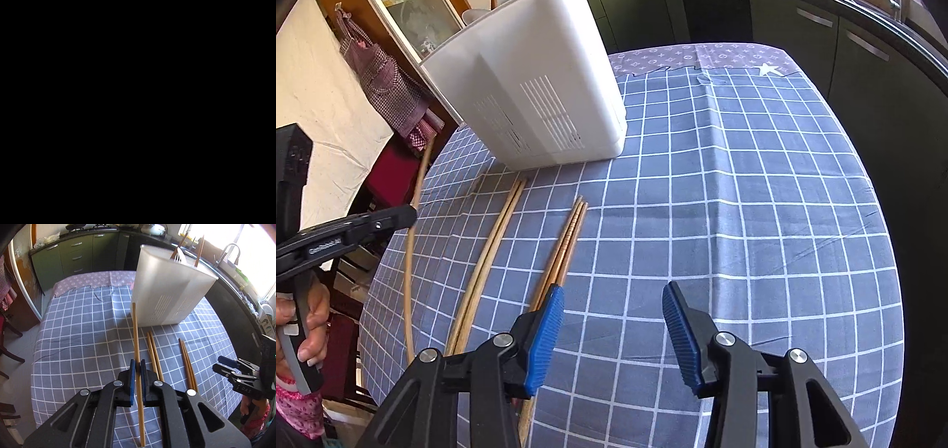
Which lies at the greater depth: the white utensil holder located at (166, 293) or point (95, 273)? point (95, 273)
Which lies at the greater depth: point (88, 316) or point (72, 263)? point (72, 263)
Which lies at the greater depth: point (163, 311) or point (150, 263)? point (163, 311)
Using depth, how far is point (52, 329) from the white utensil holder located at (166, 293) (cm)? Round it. 25
